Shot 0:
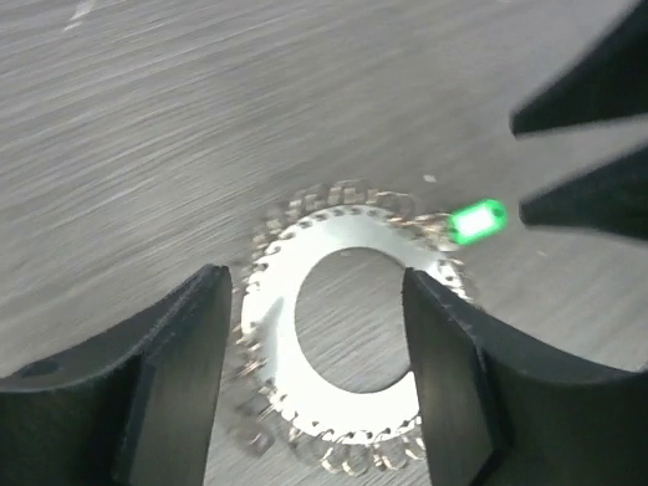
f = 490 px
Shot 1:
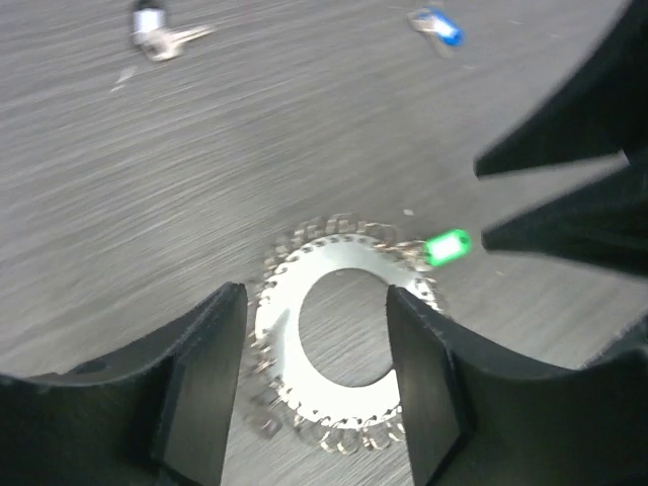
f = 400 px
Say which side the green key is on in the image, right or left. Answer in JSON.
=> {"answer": "right"}
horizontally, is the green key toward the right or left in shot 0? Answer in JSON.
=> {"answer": "right"}
